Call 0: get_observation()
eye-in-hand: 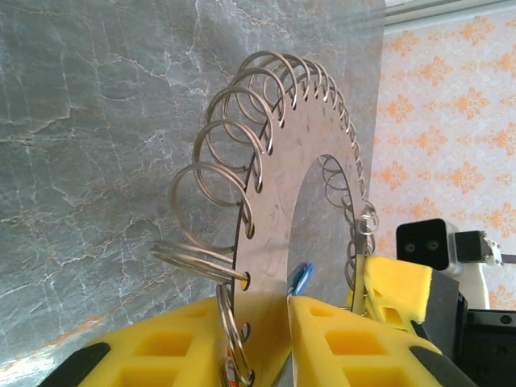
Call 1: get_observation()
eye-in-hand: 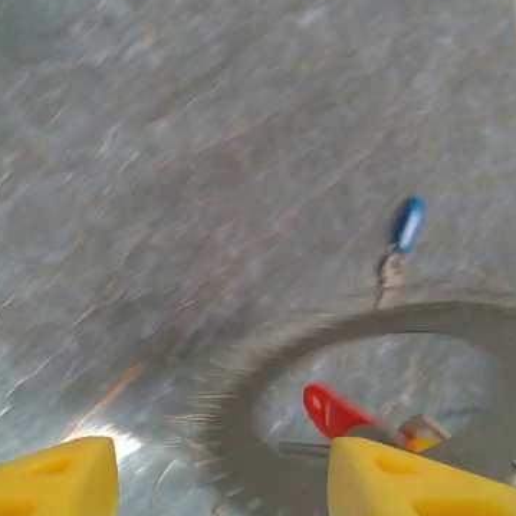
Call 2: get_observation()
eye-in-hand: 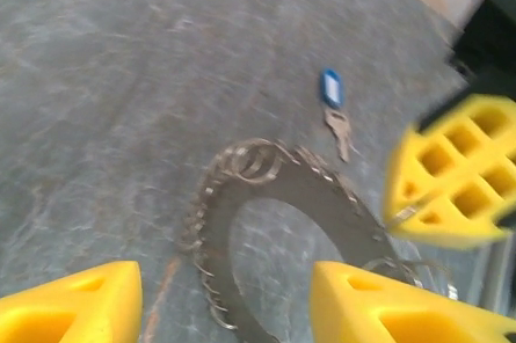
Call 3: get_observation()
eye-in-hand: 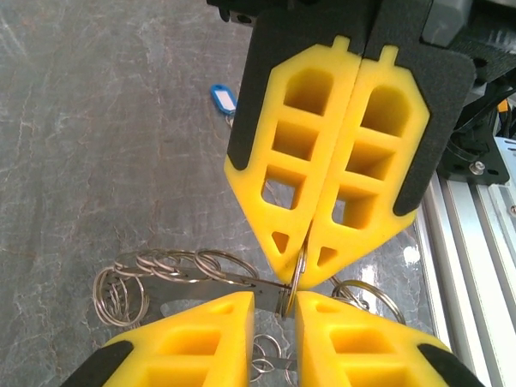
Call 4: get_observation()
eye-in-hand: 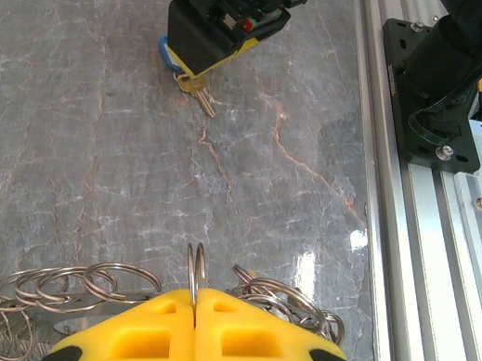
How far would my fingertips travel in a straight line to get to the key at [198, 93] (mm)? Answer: 263
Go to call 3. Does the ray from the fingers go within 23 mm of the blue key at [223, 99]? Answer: No
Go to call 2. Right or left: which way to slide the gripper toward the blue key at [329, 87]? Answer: right
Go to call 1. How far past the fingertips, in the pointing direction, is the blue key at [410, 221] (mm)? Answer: 292
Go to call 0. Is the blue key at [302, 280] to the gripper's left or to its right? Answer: right
